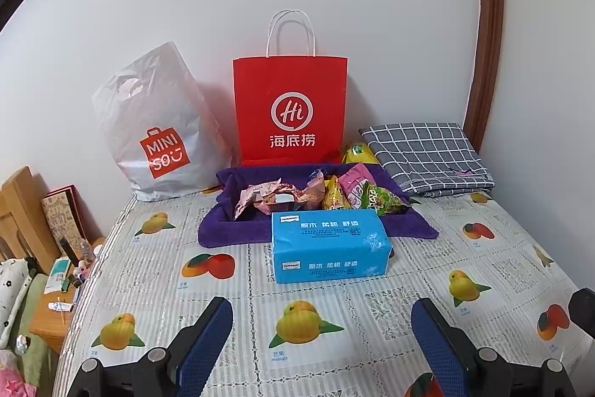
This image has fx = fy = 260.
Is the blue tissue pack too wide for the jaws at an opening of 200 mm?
No
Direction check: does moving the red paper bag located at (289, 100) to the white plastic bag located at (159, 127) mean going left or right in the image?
Left
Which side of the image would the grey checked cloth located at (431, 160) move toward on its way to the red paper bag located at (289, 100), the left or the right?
Left
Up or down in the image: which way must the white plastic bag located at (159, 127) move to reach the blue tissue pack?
Down
